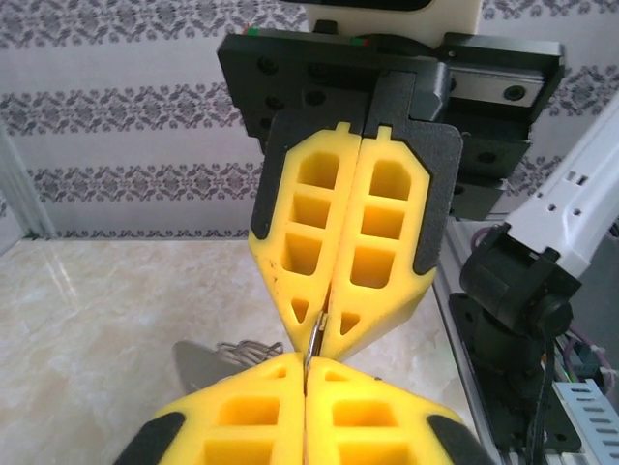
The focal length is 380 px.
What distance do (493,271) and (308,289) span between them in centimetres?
28.5

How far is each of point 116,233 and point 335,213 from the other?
2.487 ft

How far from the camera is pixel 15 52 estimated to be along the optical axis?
58.6 centimetres

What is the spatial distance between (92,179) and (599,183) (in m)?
0.74

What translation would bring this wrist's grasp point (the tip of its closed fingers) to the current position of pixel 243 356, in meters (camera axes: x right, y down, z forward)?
(-0.069, 0.104, 0.343)

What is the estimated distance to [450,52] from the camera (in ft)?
0.37

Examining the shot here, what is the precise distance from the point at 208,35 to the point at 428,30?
52.2cm

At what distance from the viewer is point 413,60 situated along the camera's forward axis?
4.25 inches

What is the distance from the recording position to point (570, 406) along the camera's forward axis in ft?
1.18

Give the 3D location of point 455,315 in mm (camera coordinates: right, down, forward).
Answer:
(185, 97, 462)

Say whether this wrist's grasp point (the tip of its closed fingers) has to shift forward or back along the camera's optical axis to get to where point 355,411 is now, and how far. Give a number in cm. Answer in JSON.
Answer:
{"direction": "back", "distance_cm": 2.1}

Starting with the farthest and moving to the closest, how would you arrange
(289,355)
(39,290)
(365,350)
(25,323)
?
1. (39,290)
2. (25,323)
3. (365,350)
4. (289,355)

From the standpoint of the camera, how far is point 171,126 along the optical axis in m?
0.63

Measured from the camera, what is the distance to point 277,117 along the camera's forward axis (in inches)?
4.39

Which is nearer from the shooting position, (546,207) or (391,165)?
(391,165)

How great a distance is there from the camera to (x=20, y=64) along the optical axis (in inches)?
23.44

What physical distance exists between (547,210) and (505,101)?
9.30 inches

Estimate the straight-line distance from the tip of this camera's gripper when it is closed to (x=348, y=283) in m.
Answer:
0.03

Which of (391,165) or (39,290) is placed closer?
(391,165)

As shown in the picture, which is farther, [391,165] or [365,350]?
[365,350]

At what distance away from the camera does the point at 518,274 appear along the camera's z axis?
0.32m

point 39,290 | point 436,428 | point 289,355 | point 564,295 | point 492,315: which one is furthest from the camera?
point 39,290

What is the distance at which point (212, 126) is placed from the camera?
62.3 centimetres

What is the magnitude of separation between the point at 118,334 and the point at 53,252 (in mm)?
278

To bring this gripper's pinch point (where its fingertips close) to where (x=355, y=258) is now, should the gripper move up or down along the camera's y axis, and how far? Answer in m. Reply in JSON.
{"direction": "up", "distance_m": 0.028}

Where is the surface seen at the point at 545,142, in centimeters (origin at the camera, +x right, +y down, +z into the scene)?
(38.1, -14.5, 59.0)

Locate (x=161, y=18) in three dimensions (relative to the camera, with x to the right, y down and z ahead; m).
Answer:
(-0.204, -0.312, 0.542)
